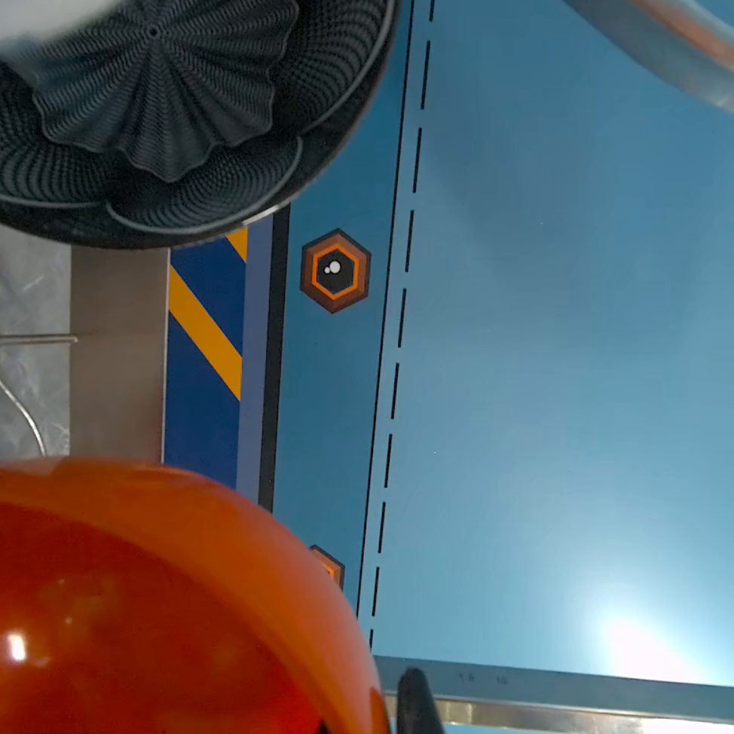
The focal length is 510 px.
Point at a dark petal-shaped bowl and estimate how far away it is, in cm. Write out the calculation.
Location: (154, 85)
Opposite edges: (52, 139), (297, 10)
Size in the image = √((297 − 52)² + (139 − 10)²) = 277 px
Actual size ≈ 6.9 cm
Depth = focal length × actual size ÷ size in the image = 510 × 6.9 ÷ 277 = 12.7 cm
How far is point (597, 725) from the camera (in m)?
0.176
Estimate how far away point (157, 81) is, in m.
0.136
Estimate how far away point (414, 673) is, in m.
0.094
